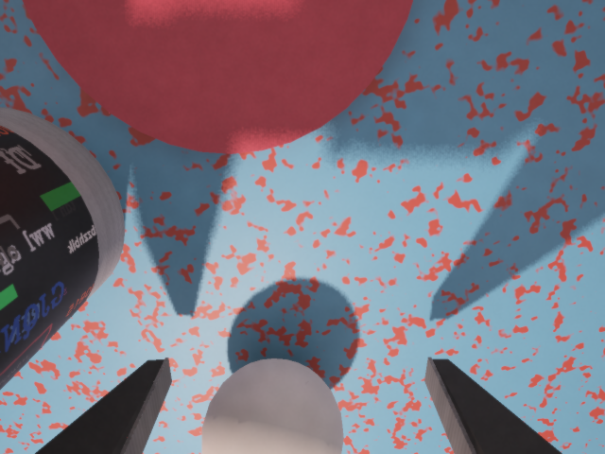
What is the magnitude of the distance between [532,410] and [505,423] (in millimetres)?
64

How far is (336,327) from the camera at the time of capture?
4.80 inches

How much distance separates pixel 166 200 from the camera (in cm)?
10.7

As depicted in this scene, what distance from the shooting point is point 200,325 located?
12.2 cm

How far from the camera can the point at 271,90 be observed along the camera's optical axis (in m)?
0.093

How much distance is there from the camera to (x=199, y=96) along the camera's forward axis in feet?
0.307

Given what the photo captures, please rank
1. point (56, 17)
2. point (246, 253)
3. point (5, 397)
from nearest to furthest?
point (56, 17) < point (246, 253) < point (5, 397)

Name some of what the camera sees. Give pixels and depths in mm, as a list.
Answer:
- ball (273, 412): 96 mm

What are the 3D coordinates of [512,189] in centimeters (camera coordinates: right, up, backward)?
(5.7, 1.0, -10.6)

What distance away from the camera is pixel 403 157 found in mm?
103

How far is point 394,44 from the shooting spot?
0.293 feet

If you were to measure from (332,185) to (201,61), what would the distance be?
44 mm

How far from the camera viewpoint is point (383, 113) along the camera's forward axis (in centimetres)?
9.9

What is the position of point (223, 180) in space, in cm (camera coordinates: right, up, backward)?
(-2.1, 1.3, -10.5)

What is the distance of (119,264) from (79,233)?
0.028 metres

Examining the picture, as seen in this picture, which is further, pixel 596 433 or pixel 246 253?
pixel 596 433

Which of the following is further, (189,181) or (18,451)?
(18,451)

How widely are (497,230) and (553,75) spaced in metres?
0.041
